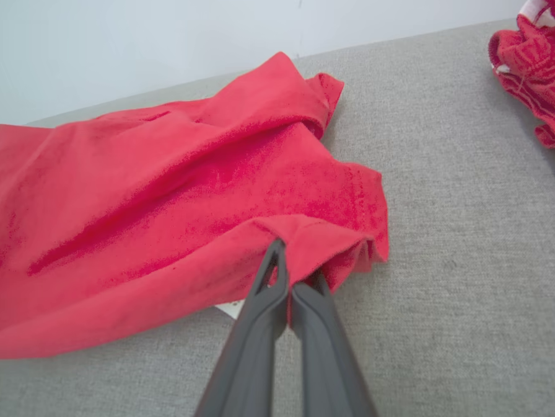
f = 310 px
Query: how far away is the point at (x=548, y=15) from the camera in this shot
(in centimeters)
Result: 22 cm.
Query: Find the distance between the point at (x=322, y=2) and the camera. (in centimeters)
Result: 55 cm.
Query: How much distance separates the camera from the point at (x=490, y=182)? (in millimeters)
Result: 169 mm.
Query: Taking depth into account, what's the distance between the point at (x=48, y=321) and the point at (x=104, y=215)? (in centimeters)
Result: 7 cm.
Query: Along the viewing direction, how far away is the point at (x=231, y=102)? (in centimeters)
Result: 23 cm.
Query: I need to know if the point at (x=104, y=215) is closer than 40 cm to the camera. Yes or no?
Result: Yes.
